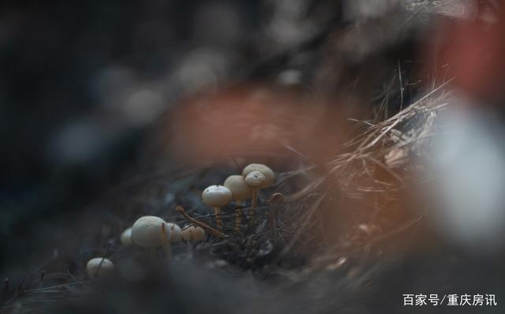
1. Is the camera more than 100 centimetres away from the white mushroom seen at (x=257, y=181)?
No.
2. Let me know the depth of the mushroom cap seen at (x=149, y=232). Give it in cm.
Approx. 57.2 centimetres.
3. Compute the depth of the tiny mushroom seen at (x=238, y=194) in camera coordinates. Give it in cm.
Approx. 62.4 centimetres.
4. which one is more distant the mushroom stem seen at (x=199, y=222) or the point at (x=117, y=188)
The point at (x=117, y=188).
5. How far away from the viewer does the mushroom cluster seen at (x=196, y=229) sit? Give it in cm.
Approx. 61.1 centimetres.
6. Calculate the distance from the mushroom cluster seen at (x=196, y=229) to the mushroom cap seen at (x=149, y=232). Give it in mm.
Approx. 47 millimetres.
